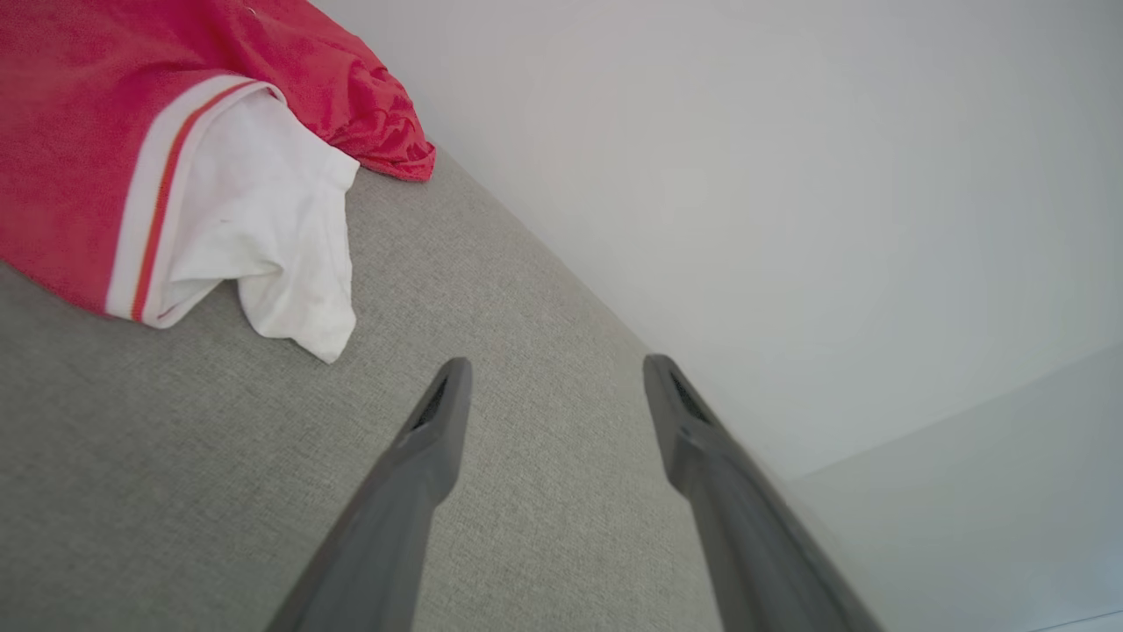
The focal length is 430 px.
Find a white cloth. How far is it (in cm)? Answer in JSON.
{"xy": [263, 220], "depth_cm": 16.5}
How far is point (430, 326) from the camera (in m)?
0.252
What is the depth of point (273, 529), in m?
0.153
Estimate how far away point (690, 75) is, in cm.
46.6
